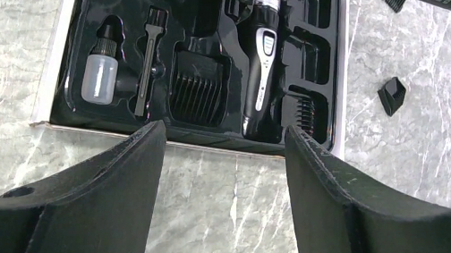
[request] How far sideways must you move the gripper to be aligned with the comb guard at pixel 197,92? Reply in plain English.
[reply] The sideways correction needed to align the end effector with the comb guard at pixel 197,92 is 2.8 cm to the left.
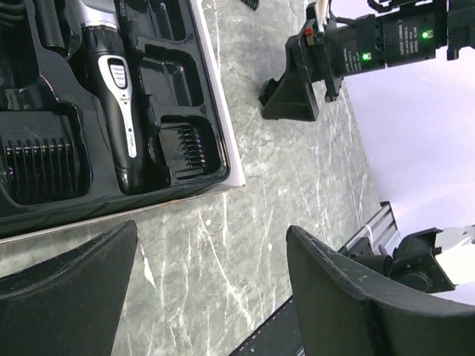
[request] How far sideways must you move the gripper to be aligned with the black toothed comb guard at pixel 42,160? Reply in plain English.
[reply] The sideways correction needed to align the end effector with the black toothed comb guard at pixel 42,160 is 10.3 cm to the left.
